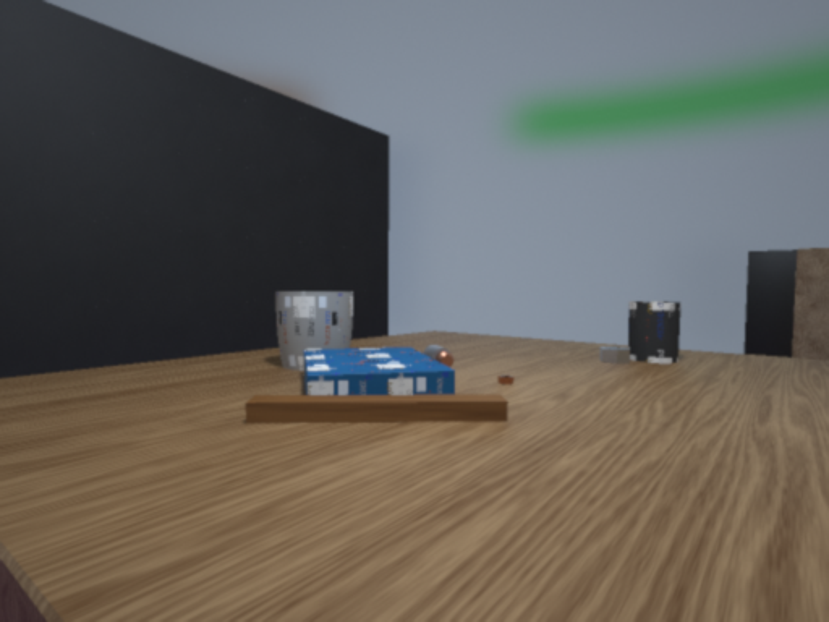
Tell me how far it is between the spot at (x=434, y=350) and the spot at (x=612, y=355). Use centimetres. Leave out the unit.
23
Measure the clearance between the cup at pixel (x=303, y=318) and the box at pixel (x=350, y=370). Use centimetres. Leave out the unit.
2
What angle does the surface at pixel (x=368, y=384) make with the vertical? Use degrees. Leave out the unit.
0
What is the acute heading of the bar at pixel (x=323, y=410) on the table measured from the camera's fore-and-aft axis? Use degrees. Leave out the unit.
86
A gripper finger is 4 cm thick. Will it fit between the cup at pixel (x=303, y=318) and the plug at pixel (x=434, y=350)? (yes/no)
Yes
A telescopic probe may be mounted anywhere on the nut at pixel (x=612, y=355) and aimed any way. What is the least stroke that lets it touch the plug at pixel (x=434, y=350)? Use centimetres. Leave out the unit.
20
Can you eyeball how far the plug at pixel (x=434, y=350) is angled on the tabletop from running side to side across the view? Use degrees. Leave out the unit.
73
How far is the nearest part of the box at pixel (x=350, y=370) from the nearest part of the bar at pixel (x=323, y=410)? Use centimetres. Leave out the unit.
1
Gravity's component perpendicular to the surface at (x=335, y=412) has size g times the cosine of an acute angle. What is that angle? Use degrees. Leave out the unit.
90
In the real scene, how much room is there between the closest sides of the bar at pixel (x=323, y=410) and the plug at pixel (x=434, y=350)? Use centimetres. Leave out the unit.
17
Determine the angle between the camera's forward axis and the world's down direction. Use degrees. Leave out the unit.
87
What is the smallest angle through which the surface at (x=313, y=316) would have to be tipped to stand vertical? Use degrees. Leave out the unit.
2
